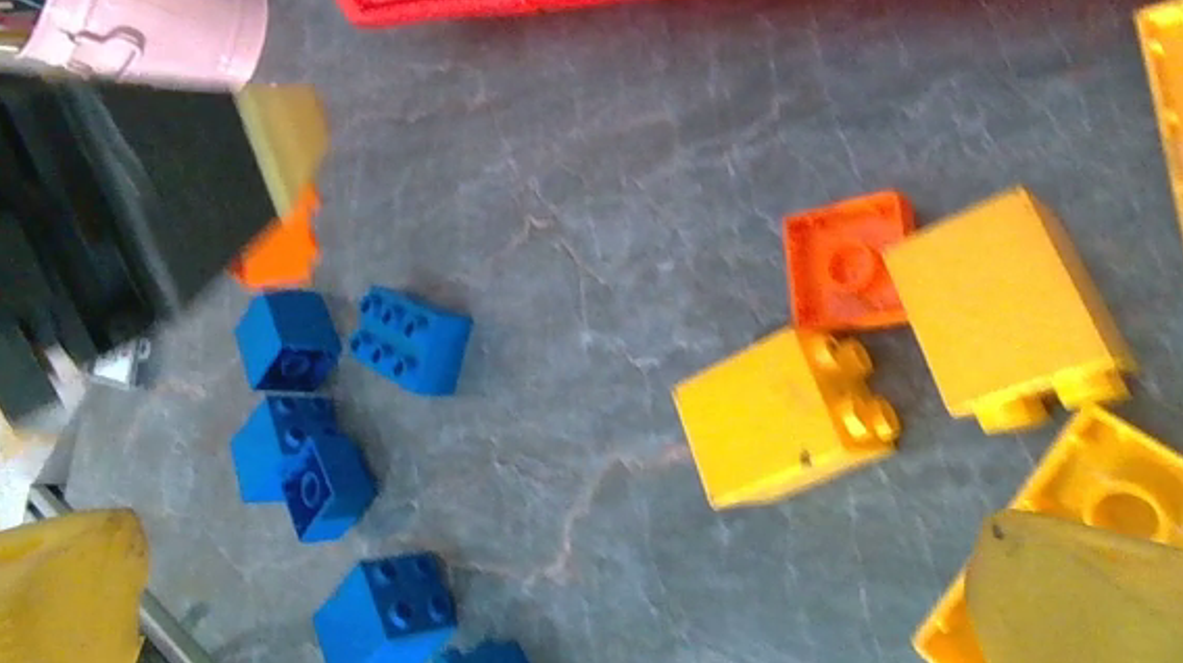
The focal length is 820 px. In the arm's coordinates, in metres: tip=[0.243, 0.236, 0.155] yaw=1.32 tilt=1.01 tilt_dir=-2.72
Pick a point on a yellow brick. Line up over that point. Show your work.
Yellow brick: at (783, 415)
Where the gripper would land: (976, 507)
Gap right in the picture ≈ -0.030 m
Gap up in the picture ≈ 0.021 m
Picture right, in the arm's axes = (cos(yaw), sin(yaw)) = (cos(1.32), sin(1.32)) = (0.248, 0.969)
Picture up, in the arm's axes = (-sin(yaw), cos(yaw)) = (-0.969, 0.248)
Move = gap right × picture right + gap up × picture up = -0.030 × (0.248, 0.969) + 0.021 × (-0.969, 0.248) = (-0.028, -0.024) m
New position = tip + move = (0.243, 0.236) + (-0.028, -0.024) = (0.215, 0.212) m
Distance to move = √((-0.028)² + (-0.024)²) = 0.037 m
Lined up already (within 0.02 m)? 0.037 ≥ 0.02, so no
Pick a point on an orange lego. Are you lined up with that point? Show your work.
Orange lego: at (843, 290)
Where the gripper would land: (976, 507)
Gap right in the picture ≈ -0.021 m
Gap up in the picture ≈ 0.053 m
Picture right, in the arm's axes = (cos(yaw), sin(yaw)) = (cos(1.32), sin(1.32)) = (0.248, 0.969)
Picture up, in the arm's axes = (-sin(yaw), cos(yaw)) = (-0.969, 0.248)
Move = gap right × picture right + gap up × picture up = -0.021 × (0.248, 0.969) + 0.053 × (-0.969, 0.248) = (-0.057, -0.007) m
New position = tip + move = (0.243, 0.236) + (-0.057, -0.007) = (0.186, 0.229) m
Distance to move = √((-0.057)² + (-0.007)²) = 0.057 m
Lined up (within 0.02 m)? 0.057 ≥ 0.02, so no
